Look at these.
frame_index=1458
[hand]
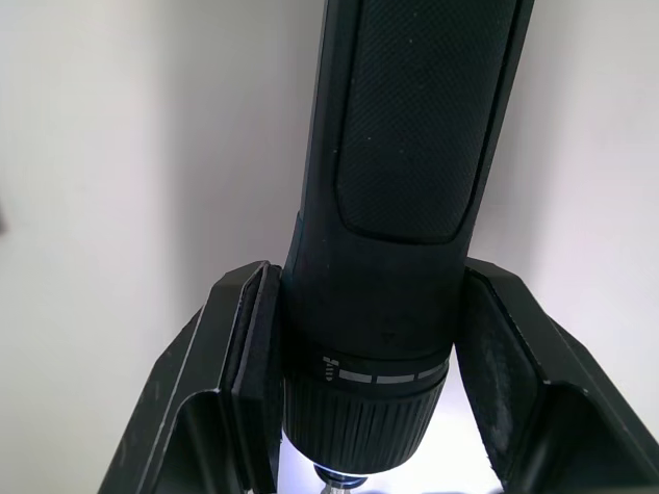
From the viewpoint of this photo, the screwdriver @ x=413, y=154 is 2.6 in away.
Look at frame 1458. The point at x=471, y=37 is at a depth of 2.4 in.
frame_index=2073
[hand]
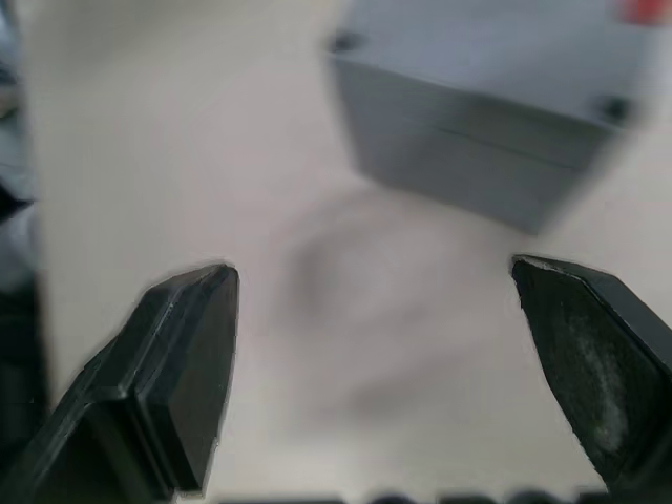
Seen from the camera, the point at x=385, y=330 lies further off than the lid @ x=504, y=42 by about 1.1 in.
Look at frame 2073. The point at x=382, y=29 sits 4.2 in from the camera.
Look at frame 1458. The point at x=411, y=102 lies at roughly 2.5 in from the camera.
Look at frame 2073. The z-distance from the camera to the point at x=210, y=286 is 3.0 in.
